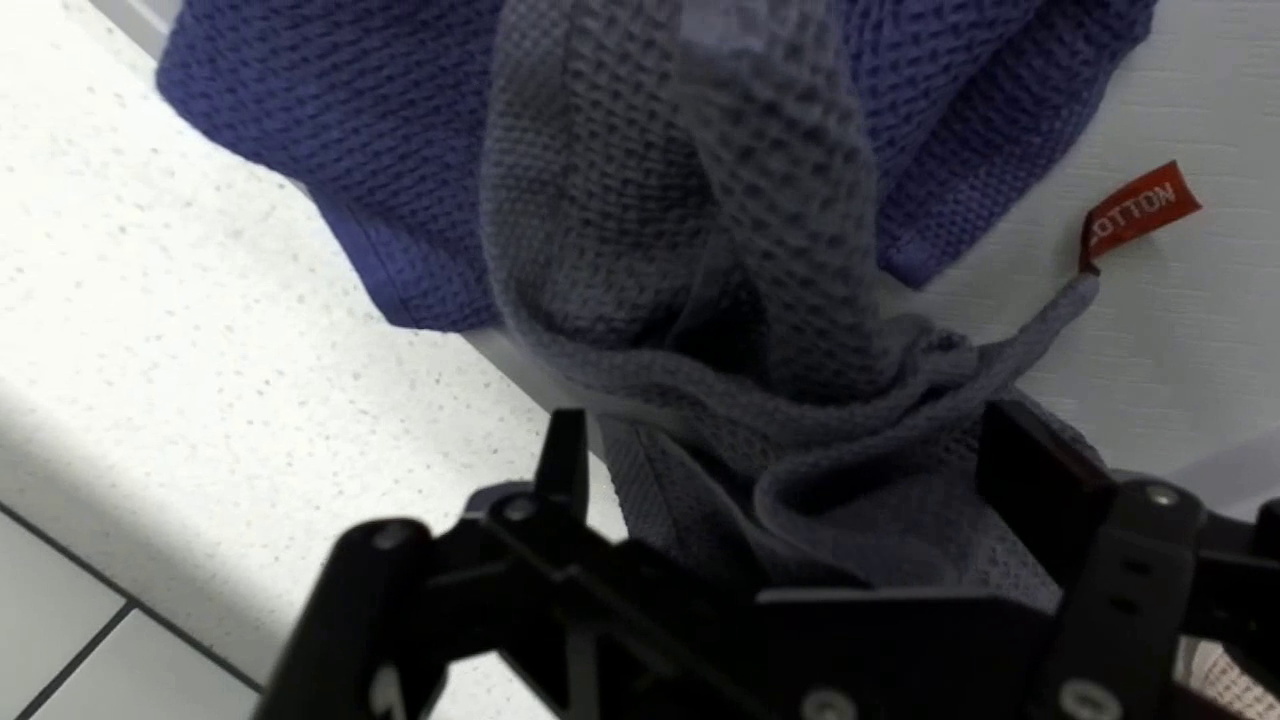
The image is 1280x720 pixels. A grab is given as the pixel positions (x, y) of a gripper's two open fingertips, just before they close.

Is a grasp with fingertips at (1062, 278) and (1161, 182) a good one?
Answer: No

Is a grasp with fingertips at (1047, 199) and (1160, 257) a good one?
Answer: Yes

